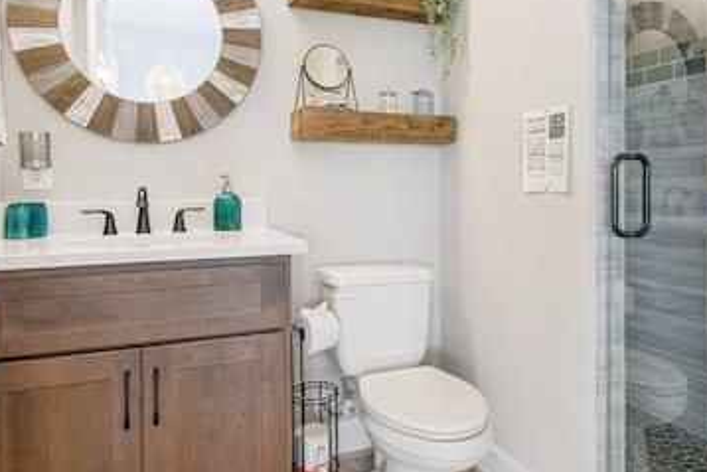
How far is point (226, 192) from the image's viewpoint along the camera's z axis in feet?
7.08

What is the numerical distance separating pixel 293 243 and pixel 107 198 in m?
0.84

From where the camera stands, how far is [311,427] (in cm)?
207

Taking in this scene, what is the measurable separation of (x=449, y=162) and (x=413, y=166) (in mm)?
154

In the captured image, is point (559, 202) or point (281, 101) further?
point (281, 101)

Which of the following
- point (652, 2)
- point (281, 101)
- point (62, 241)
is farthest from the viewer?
point (281, 101)

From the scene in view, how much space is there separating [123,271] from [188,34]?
1.03 meters

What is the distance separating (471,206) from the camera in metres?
2.27

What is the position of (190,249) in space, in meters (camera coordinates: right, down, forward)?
(-0.42, 0.03, 1.53)

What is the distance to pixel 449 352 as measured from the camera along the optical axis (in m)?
2.44

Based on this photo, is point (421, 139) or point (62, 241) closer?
point (62, 241)

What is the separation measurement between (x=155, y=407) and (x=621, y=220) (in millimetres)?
1366

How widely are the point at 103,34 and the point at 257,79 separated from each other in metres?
0.55

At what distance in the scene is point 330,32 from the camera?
90.7 inches

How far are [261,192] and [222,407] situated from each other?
91 cm

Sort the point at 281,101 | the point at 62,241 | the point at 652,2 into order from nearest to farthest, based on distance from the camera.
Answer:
the point at 652,2 < the point at 62,241 < the point at 281,101

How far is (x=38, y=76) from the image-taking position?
198 centimetres

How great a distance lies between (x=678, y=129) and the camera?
1663 mm

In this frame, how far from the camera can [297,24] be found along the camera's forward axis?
225cm

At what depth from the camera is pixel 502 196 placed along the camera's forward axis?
2.06m

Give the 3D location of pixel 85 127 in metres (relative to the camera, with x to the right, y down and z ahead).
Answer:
(-0.92, -0.38, 2.04)

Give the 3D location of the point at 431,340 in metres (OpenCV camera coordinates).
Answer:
(0.34, 0.45, 2.52)

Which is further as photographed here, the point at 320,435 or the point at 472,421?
the point at 320,435
